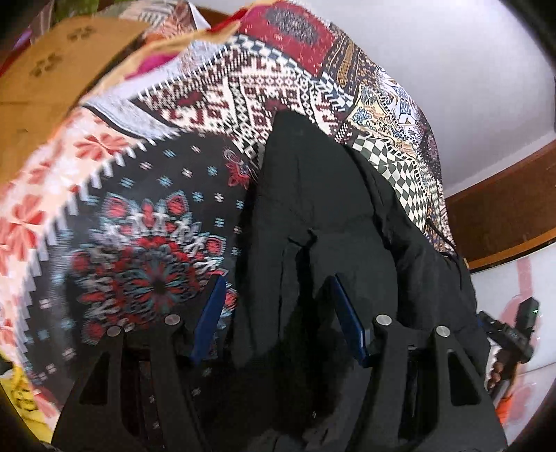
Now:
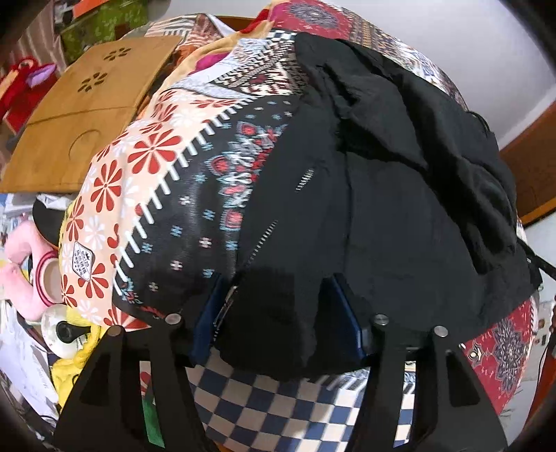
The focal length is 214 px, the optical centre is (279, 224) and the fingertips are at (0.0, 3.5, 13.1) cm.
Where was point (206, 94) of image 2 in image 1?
[111, 123]
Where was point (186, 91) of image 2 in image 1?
[91, 116]
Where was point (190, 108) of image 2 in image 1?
[69, 156]
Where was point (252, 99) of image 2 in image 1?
[158, 139]
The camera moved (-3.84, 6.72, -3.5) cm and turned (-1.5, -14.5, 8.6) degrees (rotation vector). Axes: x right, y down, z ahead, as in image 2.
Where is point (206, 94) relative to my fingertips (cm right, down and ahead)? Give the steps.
Match in image 1: (111, 123)
Lens distortion: too large to triangulate
Estimated depth ≈ 18.4 cm
Right of the camera ≈ -7.6 cm
Down from the camera ≈ -13.5 cm
Offset = (right, down, depth) − fingertips = (-7.6, -13.5, 18.4) − (0.0, 3.5, 13.1) = (-7.6, -17.0, 5.3) cm
Would closing now pinch that exact spot? no
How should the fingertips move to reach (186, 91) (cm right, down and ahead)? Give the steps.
Match in image 1: (91, 116)
Lens distortion: too large to triangulate
Estimated depth ≈ 17.5 cm
Right of the camera ≈ -9.6 cm
Down from the camera ≈ -13.7 cm
Offset = (right, down, depth) − fingertips = (-9.6, -13.7, 17.5) − (0.0, 3.5, 13.1) = (-9.6, -17.2, 4.4) cm
Would closing now pinch that exact spot? no
